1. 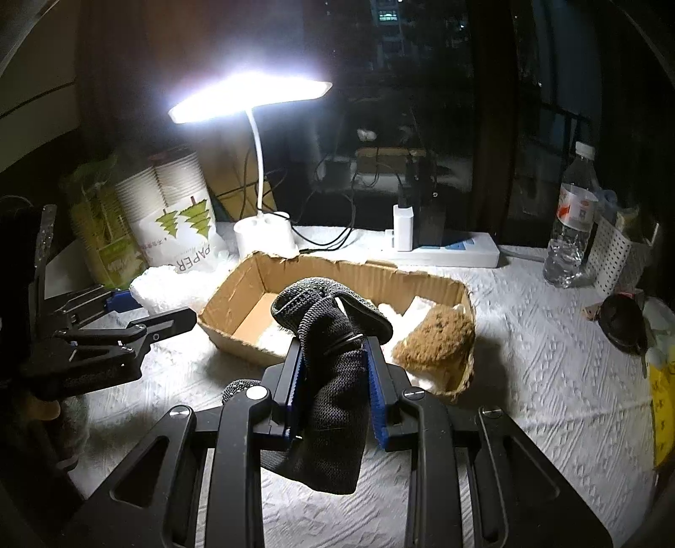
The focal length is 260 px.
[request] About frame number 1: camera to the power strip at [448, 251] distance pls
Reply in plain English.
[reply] The power strip at [448, 251] sits 0.370 m from the camera.
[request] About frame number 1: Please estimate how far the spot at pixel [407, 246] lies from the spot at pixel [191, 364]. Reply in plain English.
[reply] The 3D distance between the spot at pixel [407, 246] and the spot at pixel [191, 364] comes to 0.338 m.
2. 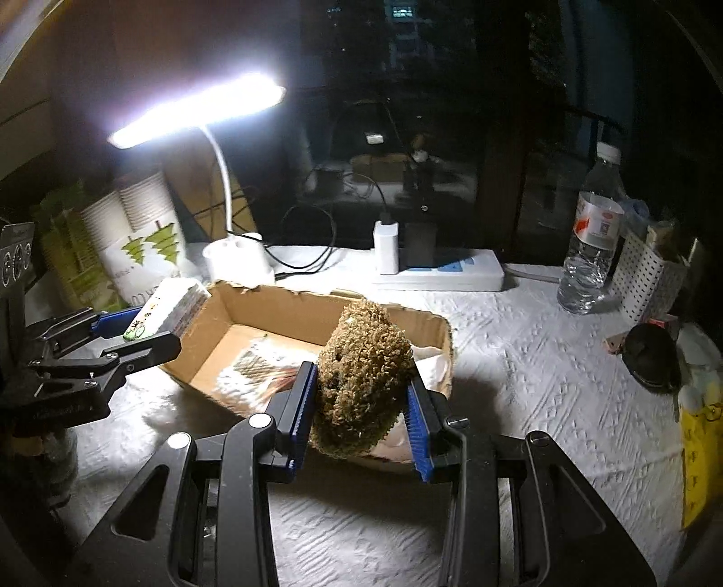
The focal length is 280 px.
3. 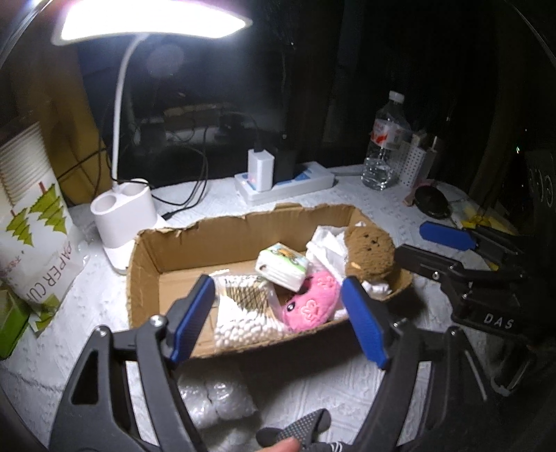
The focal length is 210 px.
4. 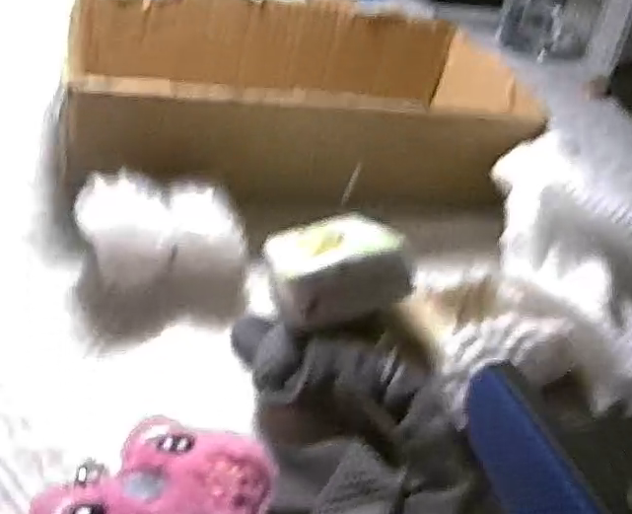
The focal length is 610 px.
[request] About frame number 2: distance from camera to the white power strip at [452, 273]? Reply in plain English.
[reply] The white power strip at [452, 273] sits 0.353 m from the camera.
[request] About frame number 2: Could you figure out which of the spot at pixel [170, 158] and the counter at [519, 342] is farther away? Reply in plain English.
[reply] Comparing how far the spot at pixel [170, 158] and the counter at [519, 342] are from the camera, the farther is the spot at pixel [170, 158].
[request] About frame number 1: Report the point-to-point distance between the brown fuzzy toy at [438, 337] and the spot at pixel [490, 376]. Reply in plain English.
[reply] The segment joining the brown fuzzy toy at [438, 337] and the spot at pixel [490, 376] has a length of 0.105 m.
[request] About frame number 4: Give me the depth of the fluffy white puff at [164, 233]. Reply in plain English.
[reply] The estimated depth of the fluffy white puff at [164, 233] from the camera is 0.238 m.
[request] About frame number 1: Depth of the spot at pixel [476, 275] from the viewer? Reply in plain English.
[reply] The distance between the lens and the spot at pixel [476, 275] is 0.354 m.
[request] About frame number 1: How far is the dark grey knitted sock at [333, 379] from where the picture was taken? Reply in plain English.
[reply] The estimated depth of the dark grey knitted sock at [333, 379] from the camera is 0.102 m.
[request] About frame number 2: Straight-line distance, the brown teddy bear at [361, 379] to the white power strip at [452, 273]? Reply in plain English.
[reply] The segment joining the brown teddy bear at [361, 379] and the white power strip at [452, 273] has a length of 0.284 m.
